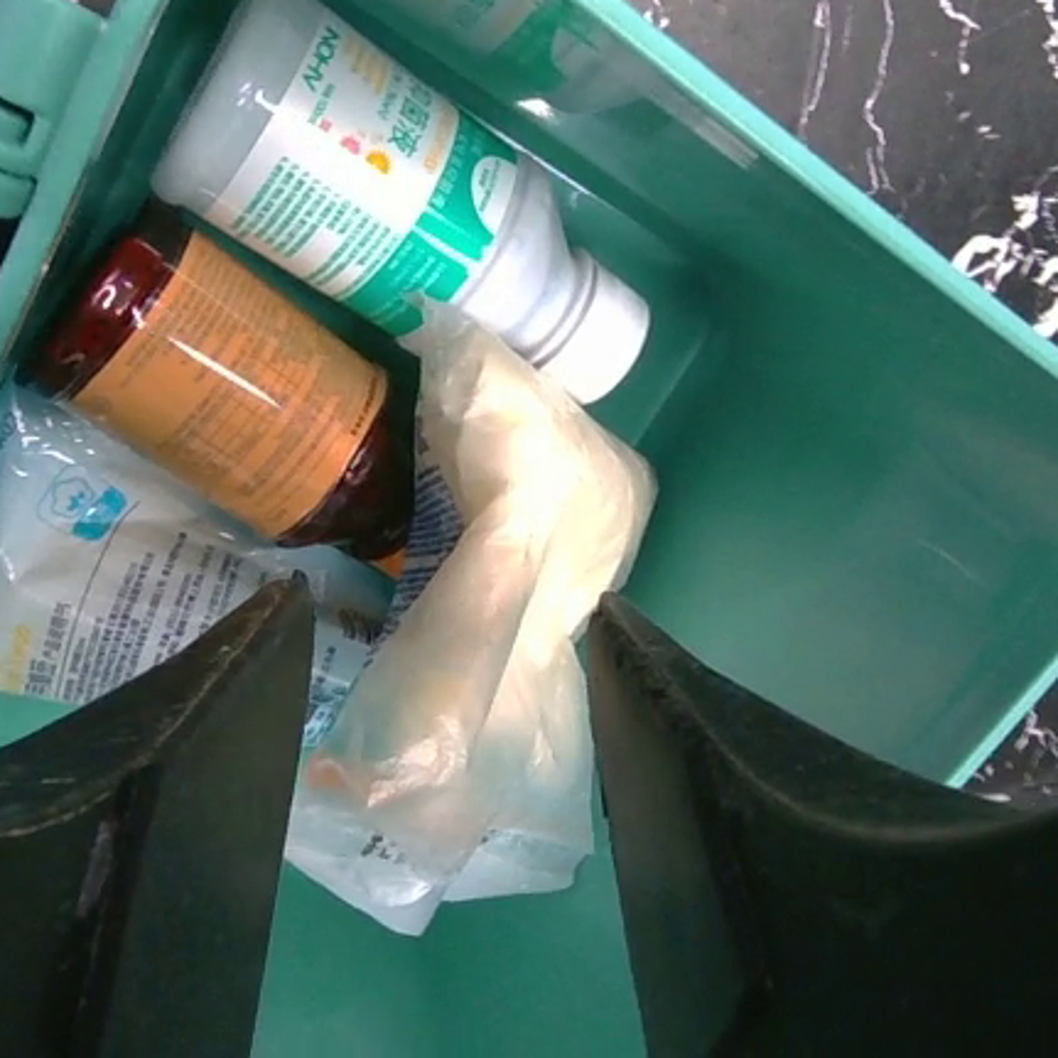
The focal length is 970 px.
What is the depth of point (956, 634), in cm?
16.1
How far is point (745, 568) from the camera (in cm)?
20.8
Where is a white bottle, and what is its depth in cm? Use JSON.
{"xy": [330, 160], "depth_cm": 16.4}
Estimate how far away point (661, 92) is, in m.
0.11
